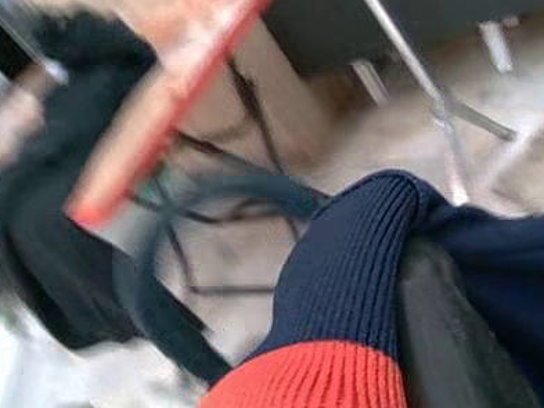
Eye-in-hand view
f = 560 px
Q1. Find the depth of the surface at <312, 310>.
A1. roughly 7cm

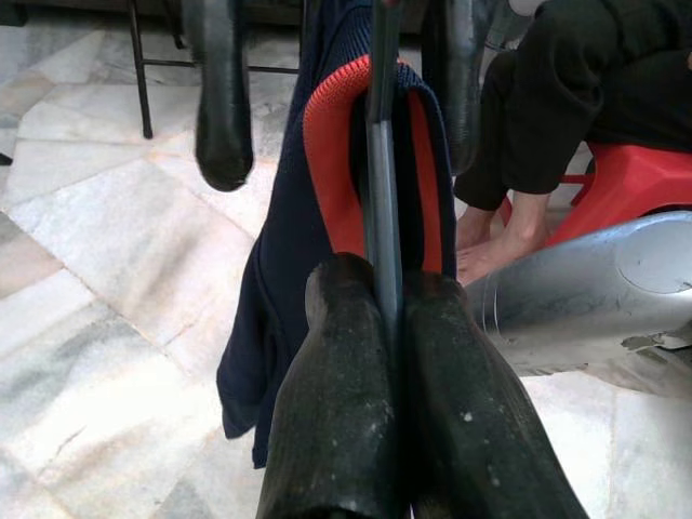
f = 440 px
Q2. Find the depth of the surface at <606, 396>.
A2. roughly 91cm

